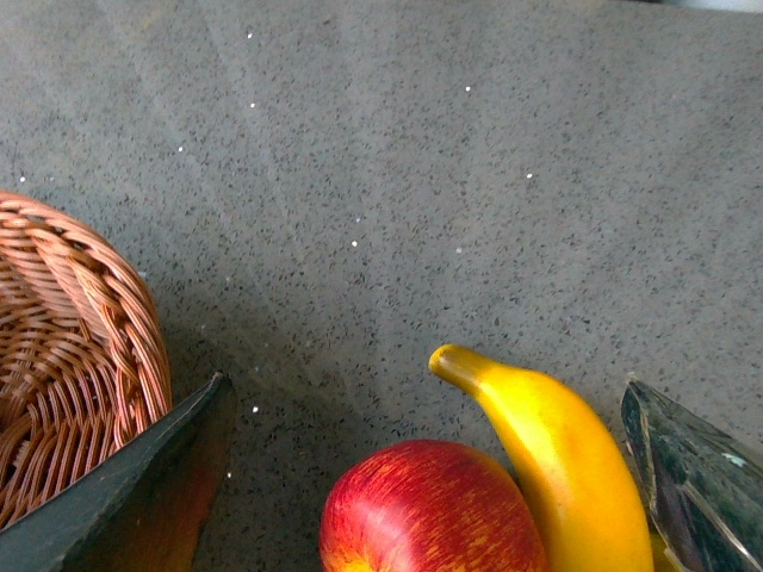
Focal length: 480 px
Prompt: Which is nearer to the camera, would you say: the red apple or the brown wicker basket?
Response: the red apple

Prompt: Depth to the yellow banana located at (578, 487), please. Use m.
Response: approximately 0.173 meters

